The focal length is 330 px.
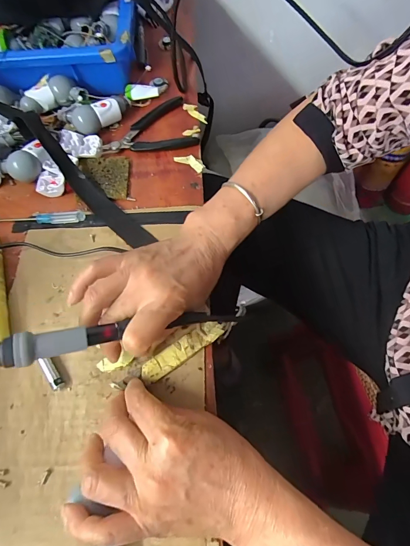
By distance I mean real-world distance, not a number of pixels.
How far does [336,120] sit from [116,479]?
34.3cm

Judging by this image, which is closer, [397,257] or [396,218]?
[397,257]

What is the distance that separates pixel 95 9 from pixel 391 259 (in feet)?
1.774

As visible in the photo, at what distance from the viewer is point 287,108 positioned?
0.814 meters

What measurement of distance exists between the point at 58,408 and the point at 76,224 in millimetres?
181

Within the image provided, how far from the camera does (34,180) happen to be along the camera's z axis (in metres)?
0.398

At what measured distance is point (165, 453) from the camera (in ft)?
0.746

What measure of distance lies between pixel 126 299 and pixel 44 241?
157 millimetres

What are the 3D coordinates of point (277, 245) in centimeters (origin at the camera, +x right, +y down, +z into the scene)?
(11.3, -4.5, 50.9)

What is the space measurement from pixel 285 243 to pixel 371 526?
1.116ft

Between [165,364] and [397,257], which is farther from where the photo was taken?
[397,257]

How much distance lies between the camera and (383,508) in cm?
36.5

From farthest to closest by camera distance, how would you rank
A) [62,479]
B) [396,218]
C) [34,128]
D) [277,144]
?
[396,218]
[34,128]
[277,144]
[62,479]

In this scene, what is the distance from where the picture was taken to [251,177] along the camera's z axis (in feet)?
1.031

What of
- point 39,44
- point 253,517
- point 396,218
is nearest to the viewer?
point 253,517

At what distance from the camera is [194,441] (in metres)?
0.232

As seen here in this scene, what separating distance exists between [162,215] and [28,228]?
148 mm

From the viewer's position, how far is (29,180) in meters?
0.397

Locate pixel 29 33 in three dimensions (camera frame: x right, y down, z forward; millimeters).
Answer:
(-232, -319, 423)

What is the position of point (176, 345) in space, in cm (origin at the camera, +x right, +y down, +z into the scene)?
(-2.5, 6.3, 31.1)

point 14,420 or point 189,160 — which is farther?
point 189,160

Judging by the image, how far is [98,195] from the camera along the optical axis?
0.381 metres

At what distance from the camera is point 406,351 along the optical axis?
324 millimetres
